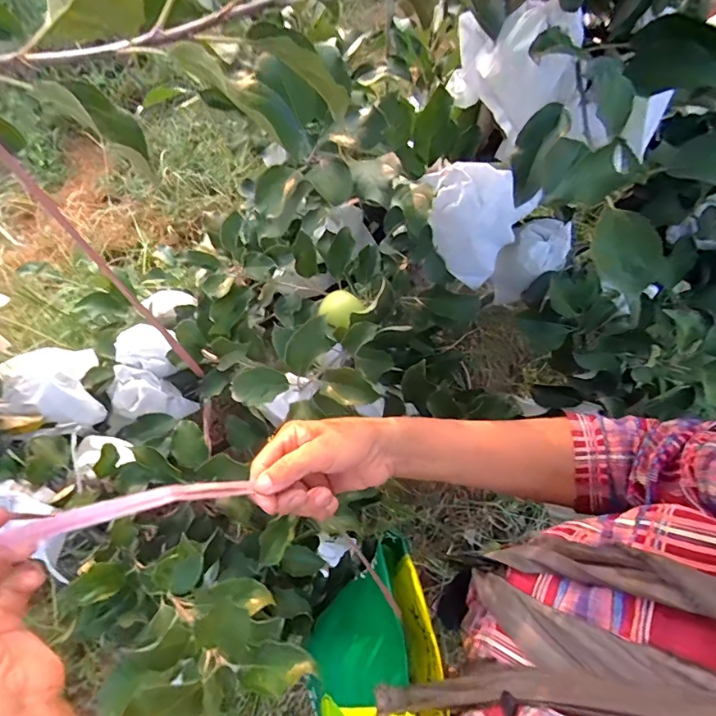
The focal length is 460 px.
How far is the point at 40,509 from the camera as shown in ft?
1.60

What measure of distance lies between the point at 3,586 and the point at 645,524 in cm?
40.1

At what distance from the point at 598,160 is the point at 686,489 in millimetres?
219

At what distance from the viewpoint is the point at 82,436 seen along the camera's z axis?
1.918ft

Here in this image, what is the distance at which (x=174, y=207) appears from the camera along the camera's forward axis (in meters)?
1.50

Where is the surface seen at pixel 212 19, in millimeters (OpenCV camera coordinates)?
(-87, -202, 274)

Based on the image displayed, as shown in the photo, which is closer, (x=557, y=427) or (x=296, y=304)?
(x=557, y=427)

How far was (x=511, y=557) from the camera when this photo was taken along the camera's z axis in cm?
32.4

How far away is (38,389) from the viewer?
56.0 centimetres

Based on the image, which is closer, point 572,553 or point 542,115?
point 572,553

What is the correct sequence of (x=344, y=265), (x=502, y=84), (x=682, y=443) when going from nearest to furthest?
(x=682, y=443) → (x=502, y=84) → (x=344, y=265)

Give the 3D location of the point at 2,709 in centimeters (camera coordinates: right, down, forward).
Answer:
(-17.9, 17.7, 22.4)

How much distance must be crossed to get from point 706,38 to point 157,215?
154.7 centimetres

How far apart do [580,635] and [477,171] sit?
0.41 m

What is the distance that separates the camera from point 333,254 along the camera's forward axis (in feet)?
1.86

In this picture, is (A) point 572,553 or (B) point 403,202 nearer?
(A) point 572,553

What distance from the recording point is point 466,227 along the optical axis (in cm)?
49.9

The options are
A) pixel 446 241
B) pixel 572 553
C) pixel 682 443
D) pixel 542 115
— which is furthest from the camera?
pixel 446 241

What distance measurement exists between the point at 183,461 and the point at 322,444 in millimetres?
336

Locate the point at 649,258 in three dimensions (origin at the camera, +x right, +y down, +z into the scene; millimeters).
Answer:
(192, -65, 307)

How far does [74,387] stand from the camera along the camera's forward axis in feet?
1.94

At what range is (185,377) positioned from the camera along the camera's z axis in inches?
26.93

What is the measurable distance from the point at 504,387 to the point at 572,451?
0.84 meters
